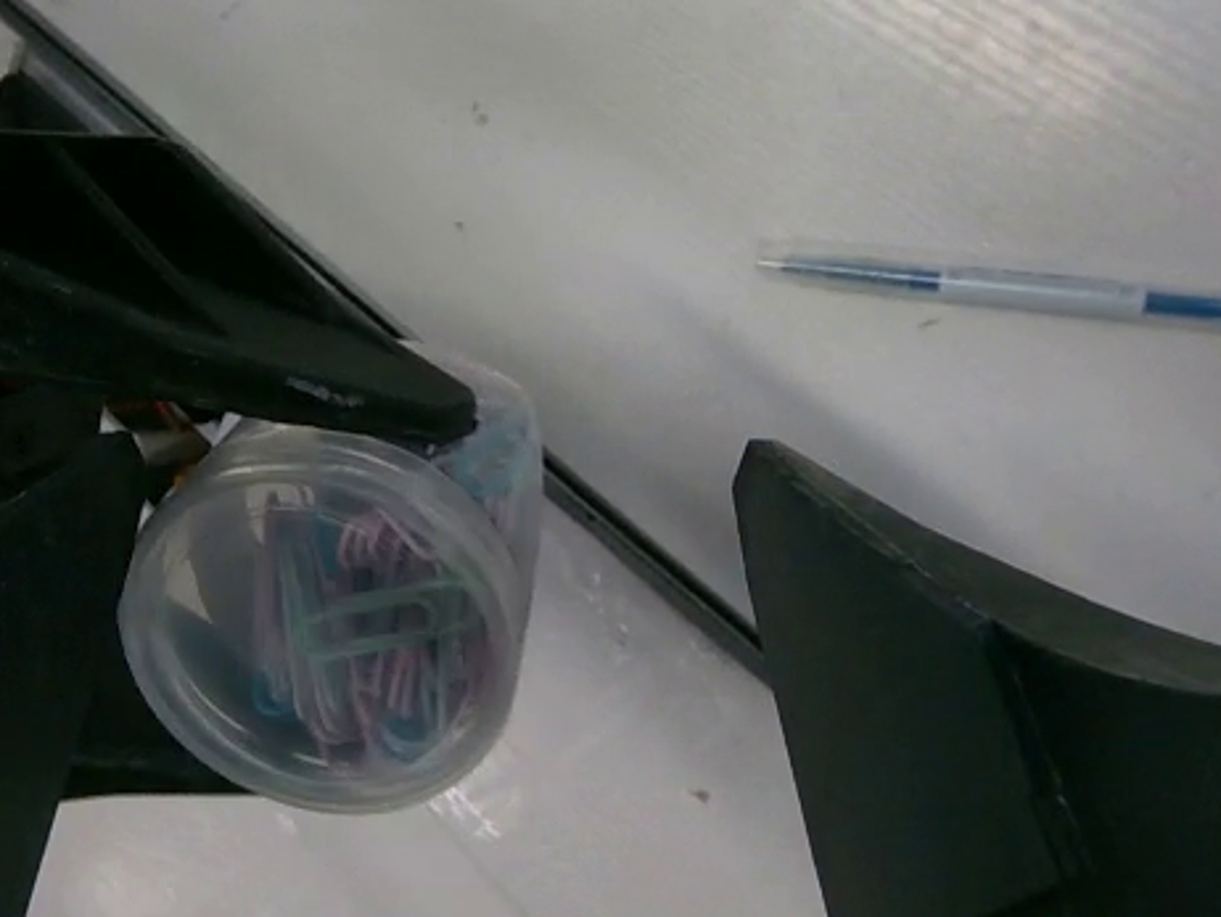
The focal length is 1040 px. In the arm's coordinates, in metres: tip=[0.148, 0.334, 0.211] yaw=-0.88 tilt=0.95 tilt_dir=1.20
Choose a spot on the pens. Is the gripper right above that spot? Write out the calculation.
Pens: pixel (1032, 286)
Going straight down, the gripper lands at: (434, 463)
Error right in the picture ≈ 0.054 m
Error up in the picture ≈ 0.020 m
Picture right, in the arm's axes = (cos(yaw), sin(yaw)) = (cos(-0.88), sin(-0.88)) = (0.637, -0.771)
Picture up, in the arm's axes = (-sin(yaw), cos(yaw)) = (0.771, 0.637)
Move = error right · picture right + error up · picture up = 0.054 · (0.637, -0.771) + 0.020 · (0.771, 0.637) = (0.050, -0.029) m
Goal = tip + move = (0.148, 0.334) + (0.050, -0.029) = (0.198, 0.305) m
Distance to move = √(0.050² + (-0.029)²) = 0.058 m
Lined up (within 0.02 m)? 0.058 ≥ 0.02, so no
